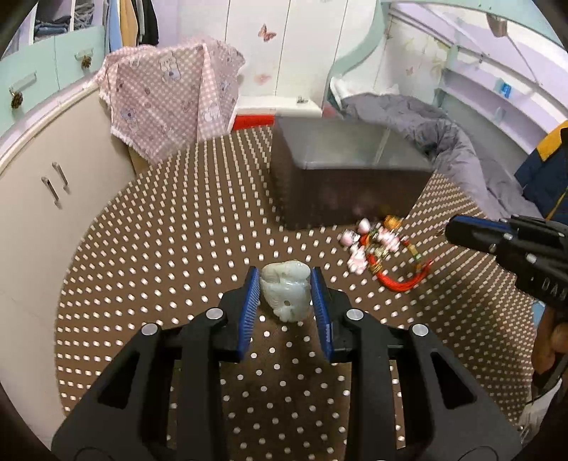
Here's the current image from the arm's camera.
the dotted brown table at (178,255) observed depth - 15.9cm
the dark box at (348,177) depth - 15.6cm
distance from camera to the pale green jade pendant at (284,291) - 12.1cm
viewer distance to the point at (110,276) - 13.7cm
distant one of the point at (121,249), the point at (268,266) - The point at (121,249)
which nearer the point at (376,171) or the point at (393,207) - The point at (376,171)
